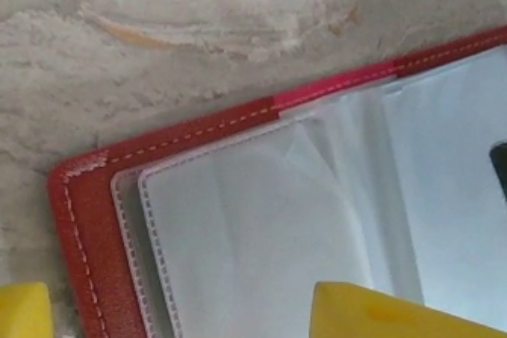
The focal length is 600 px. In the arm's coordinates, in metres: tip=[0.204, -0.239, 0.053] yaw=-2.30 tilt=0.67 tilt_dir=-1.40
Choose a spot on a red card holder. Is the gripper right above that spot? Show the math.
Red card holder: pixel (82, 181)
Spot straight below the gripper: (106, 269)
Offset right in the image ≈ -0.005 m
Offset up in the image ≈ 0.018 m
Image right, in the arm's axes = (cos(yaw), sin(yaw)) = (cos(-2.30), sin(-2.30)) = (-0.666, -0.746)
Image up, in the arm's axes = (-sin(yaw), cos(yaw)) = (0.746, -0.666)
Move = offset right * image right + offset up * image up = -0.005 * (-0.666, -0.746) + 0.018 * (0.746, -0.666) = (0.017, -0.008) m
Target = tip + move = (0.204, -0.239) + (0.017, -0.008) = (0.221, -0.247) m
Length of the move = sqrt(0.017^2 + (-0.008)^2) = 0.019 m
Lined up (within 0.02 m)? 0.019 < 0.02, so yes
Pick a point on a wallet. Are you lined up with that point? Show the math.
Wallet: pixel (203, 226)
Spot straight below the gripper: (106, 269)
Offset right in the image ≈ 0.024 m
Offset up in the image ≈ 0.006 m
Image right, in the arm's axes = (cos(yaw), sin(yaw)) = (cos(-2.30), sin(-2.30)) = (-0.666, -0.746)
Image up, in the arm's axes = (-sin(yaw), cos(yaw)) = (0.746, -0.666)
Move = offset right * image right + offset up * image up = 0.024 * (-0.666, -0.746) + 0.006 * (0.746, -0.666) = (-0.012, -0.022) m
Target = tip + move = (0.204, -0.239) + (-0.012, -0.022) = (0.192, -0.261) m
Length of the move = sqrt((-0.012)^2 + (-0.022)^2) = 0.025 m
Lined up (within 0.02 m)? 0.025 >= 0.02, so no
